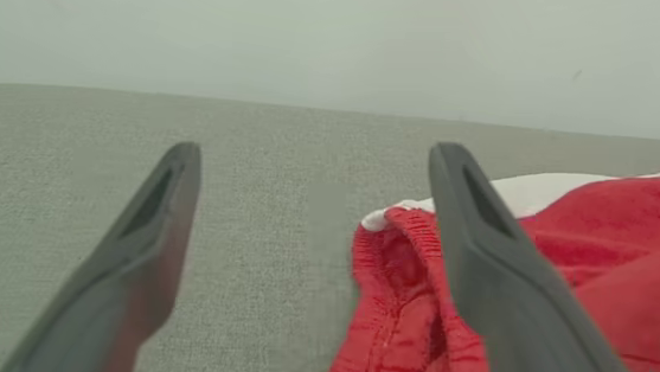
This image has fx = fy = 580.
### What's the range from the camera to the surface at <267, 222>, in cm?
31.2 centimetres.

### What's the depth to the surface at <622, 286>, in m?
0.235 metres.

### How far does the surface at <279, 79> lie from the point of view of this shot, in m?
0.599 metres.

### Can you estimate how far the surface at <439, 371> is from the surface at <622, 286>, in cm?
8.1 centimetres.

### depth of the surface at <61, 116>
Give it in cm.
38.8 centimetres.

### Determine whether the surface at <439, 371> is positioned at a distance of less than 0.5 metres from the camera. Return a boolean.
True

